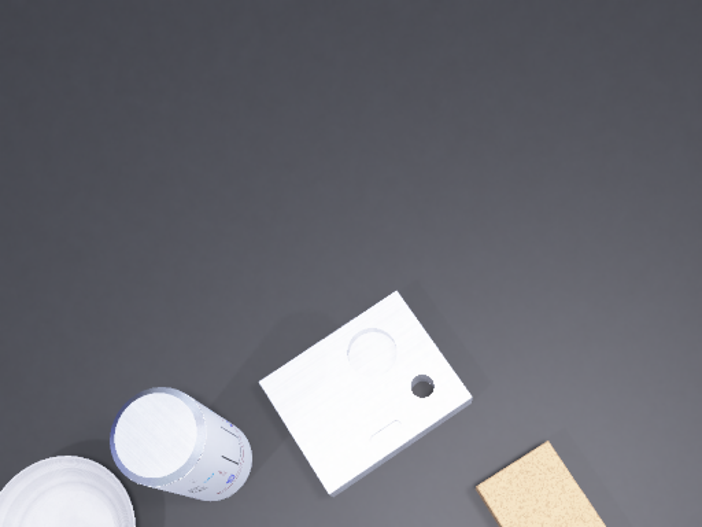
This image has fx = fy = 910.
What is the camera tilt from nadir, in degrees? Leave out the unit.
19
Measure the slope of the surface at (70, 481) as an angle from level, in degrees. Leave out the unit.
38
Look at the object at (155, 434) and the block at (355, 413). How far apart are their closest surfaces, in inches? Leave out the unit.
1
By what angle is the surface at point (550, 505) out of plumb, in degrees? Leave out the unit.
90
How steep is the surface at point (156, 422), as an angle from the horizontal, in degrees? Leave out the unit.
0
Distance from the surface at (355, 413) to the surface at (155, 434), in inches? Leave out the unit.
6
